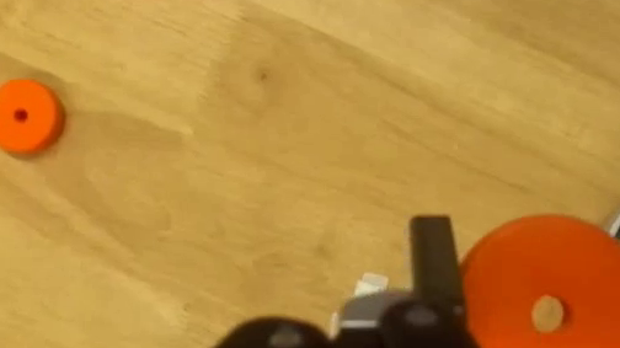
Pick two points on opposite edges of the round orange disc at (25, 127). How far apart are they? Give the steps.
True span ≈ 3.8 cm
Endpoints: (25, 79), (25, 154)
Span in the image = 154 − 79 = 75 px
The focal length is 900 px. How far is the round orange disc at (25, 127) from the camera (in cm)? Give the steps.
Distance from the camera = focal length × true span ÷ span in the image = 900 × 3.8 ÷ 75 = 45.6 cm
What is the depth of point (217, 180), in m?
0.46
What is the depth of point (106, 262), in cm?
45.7
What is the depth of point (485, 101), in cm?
45.6
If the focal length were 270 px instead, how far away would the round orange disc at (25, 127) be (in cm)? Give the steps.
Distance from the camera = focal length × true span ÷ span in the image = 270 × 3.8 ÷ 75 = 13.7 cm
